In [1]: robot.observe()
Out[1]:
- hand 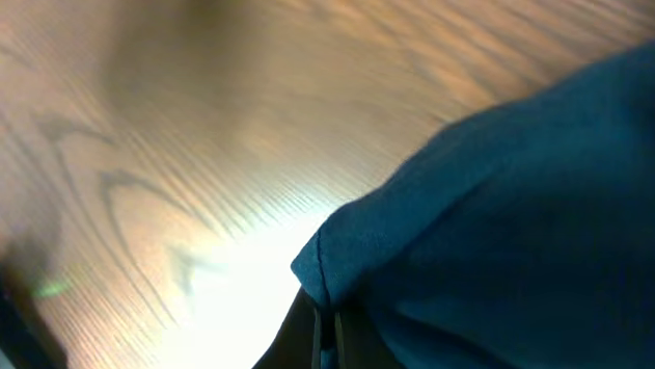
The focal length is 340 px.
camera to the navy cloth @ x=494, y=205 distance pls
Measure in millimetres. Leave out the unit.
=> 209
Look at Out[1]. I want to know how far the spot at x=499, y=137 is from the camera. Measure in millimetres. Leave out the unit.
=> 206
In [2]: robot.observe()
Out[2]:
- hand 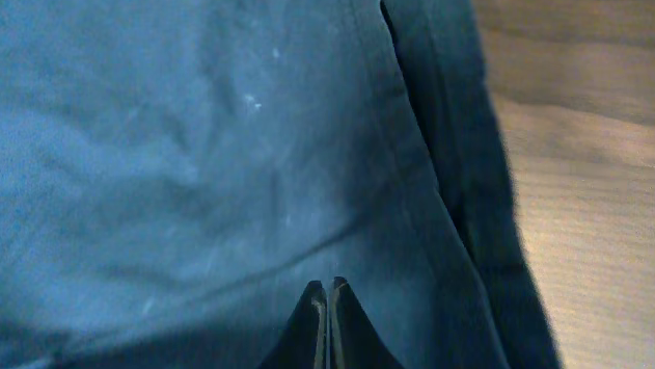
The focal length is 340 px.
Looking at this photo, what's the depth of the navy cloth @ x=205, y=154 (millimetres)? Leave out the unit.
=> 162
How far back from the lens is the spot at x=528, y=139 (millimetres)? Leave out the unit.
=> 143
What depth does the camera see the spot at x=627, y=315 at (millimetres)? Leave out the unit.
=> 150
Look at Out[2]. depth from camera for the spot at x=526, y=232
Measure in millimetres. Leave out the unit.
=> 149
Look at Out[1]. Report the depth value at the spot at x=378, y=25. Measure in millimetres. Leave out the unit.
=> 230
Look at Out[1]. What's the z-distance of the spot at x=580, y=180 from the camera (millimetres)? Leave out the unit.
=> 194
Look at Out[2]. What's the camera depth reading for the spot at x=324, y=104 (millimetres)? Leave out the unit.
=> 151
